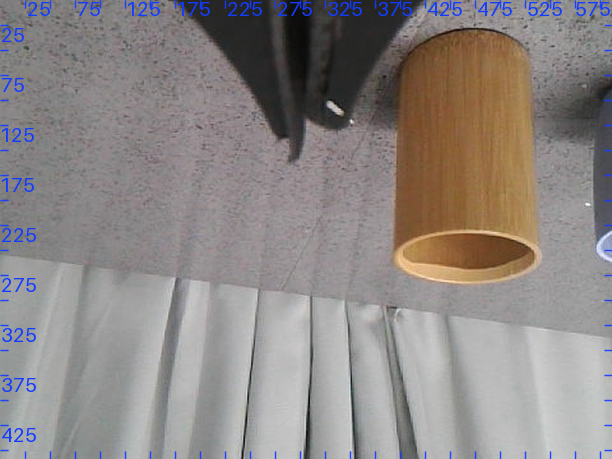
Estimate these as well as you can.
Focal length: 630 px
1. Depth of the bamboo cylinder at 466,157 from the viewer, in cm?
Approx. 33.8 cm
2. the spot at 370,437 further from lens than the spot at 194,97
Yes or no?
Yes
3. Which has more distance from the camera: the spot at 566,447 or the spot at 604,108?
The spot at 566,447
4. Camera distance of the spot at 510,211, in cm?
Approx. 32.7 cm
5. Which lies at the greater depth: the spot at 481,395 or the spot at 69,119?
The spot at 481,395
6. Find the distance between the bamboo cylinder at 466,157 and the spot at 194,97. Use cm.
Approx. 21.1 cm
